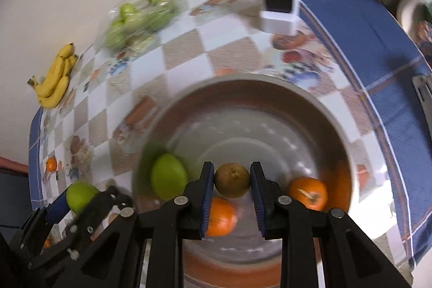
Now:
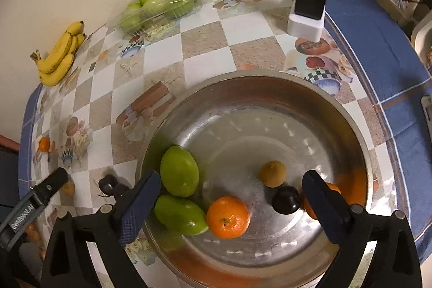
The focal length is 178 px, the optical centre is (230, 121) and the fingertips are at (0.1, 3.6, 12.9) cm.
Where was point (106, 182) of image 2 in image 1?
[109, 193]
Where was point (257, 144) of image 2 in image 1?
[239, 146]
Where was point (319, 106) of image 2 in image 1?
[294, 102]
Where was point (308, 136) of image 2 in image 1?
[287, 134]
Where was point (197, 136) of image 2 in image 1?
[183, 143]
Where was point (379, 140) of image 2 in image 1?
[366, 128]
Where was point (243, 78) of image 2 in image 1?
[218, 84]
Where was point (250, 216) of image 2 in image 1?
[237, 214]
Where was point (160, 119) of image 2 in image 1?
[147, 132]
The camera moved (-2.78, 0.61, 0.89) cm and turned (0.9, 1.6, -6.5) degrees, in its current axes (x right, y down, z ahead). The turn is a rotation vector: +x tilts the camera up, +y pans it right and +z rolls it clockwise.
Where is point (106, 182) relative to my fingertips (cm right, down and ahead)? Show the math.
Match in image 1: (109, 193)
Lens distortion: too large to triangulate
Depth ≈ 17.8 cm
Right of the camera ≈ -16.0 cm
Down from the camera ≈ 7.8 cm
From the fingertips = (right, down, depth) - fingertips = (-16.0, 7.8, 17.8) - (0.1, 3.6, 12.9) = (-16.1, 4.2, 4.9) cm
Between the fingers? no
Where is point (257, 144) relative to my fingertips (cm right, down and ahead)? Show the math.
Match in image 1: (239, 146)
Lens distortion: small
With the camera's turn undone = (239, 146) rotated by (-0.9, -1.6, 6.5) degrees = (231, 149)
Shift in x = 231 - 257 = -26 px
Pixels from centre = 231 - 230 = 1 px
Depth = (focal length · move right - pixels from centre · move ahead) / shift = (178 · (-2.78) - 1 · 0.89) / (-26) = (-494.84 - 0.89) / (-26) = -495.73 / (-26) = 19.1 cm
Right of the camera = (x - centre x) · depth / focal length = (257 - 230) · 19.1 / 178 = 2.9 cm
Down from the camera = (y - centre y) · depth / focal length = (144 - 121) · 19.1 / 178 = 2.5 cm
From the fingertips = (right, down, depth) - fingertips = (2.9, 2.5, 19.1) - (0.1, 3.6, 12.9) = (2.8, -1.1, 6.2) cm
Between the fingers? no
